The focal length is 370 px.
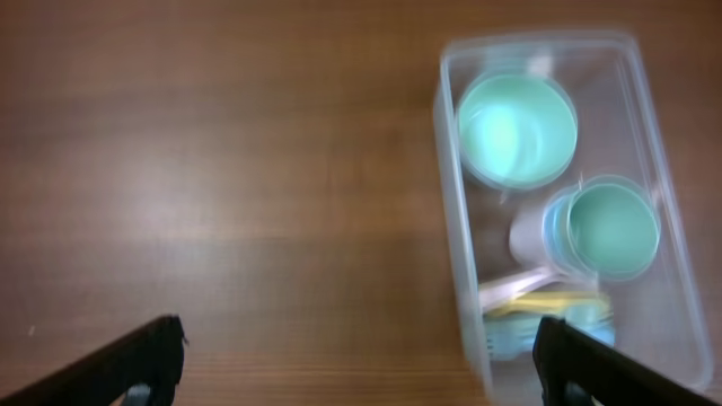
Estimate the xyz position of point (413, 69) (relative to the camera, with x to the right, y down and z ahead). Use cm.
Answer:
(6.2, -16.2, 43.9)

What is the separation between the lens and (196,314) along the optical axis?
15.16 inches

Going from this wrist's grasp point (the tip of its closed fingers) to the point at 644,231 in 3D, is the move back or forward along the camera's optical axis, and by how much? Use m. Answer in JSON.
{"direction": "forward", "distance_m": 0.197}

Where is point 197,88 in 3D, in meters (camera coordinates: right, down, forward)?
(-0.194, -0.137, 0.432)

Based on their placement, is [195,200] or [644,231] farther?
[195,200]

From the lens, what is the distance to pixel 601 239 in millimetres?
305

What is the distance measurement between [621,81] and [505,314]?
0.315 metres

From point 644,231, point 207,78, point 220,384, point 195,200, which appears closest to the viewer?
point 644,231

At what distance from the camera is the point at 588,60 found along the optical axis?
0.446 meters

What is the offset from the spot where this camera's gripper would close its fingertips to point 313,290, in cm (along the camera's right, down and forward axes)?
(-5.1, 5.9, 29.6)

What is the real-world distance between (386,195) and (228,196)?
17.6cm

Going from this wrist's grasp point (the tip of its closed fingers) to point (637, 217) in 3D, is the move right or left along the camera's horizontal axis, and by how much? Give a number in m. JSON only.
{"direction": "right", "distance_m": 0.225}

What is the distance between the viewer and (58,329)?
0.380 m

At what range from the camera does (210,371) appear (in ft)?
1.230

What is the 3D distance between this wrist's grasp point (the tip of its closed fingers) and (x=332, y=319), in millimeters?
305

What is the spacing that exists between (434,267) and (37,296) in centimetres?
42.6

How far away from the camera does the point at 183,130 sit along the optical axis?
1.386 ft

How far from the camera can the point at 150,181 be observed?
1.348ft

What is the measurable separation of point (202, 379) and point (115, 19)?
43.8 cm

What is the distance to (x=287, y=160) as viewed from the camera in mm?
417

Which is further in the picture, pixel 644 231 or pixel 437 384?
pixel 437 384

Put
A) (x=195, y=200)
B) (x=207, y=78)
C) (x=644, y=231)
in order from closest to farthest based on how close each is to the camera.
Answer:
(x=644, y=231), (x=195, y=200), (x=207, y=78)

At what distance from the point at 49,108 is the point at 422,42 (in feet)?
1.476

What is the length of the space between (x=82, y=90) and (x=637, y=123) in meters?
0.660

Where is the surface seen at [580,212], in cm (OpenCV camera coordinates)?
(18.6, 0.7, 31.0)

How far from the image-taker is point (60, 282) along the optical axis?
0.389 meters

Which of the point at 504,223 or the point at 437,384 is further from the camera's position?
the point at 504,223
